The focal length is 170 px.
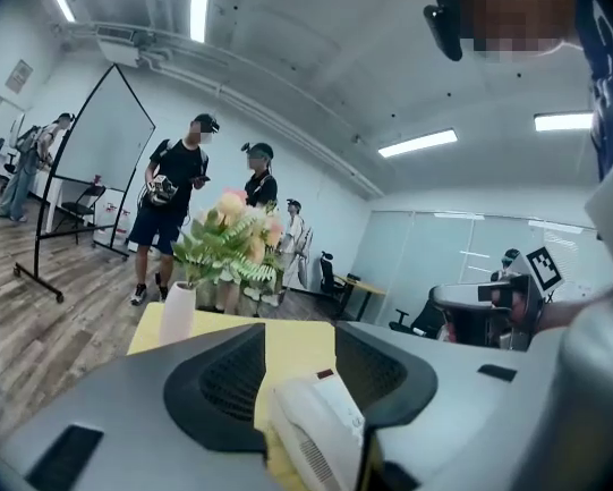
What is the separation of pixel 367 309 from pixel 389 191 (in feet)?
9.10

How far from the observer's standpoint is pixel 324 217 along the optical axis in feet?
12.25

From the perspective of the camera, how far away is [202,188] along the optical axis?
2.56 metres

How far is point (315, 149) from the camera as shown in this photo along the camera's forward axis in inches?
116.37

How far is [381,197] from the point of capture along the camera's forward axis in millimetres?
3958

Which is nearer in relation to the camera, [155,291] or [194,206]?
[155,291]

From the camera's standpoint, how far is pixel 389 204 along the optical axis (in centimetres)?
370.9

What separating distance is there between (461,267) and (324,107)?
3.26 metres

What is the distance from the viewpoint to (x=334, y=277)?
3.65m

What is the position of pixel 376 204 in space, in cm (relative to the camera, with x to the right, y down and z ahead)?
(174.6, -100.9, 401.7)

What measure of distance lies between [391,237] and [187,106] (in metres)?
4.72

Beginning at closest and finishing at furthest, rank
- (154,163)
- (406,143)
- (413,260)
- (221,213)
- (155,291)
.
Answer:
(221,213)
(154,163)
(155,291)
(406,143)
(413,260)

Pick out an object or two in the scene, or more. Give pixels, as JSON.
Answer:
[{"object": "phone", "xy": [321, 437]}]

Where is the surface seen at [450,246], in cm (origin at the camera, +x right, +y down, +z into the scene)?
(241.6, 3.0, 239.7)

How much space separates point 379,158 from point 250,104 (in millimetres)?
2935

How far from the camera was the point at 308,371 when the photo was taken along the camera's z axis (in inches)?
14.80

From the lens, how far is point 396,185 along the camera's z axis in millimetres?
3705

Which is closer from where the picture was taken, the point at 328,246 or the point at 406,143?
the point at 406,143
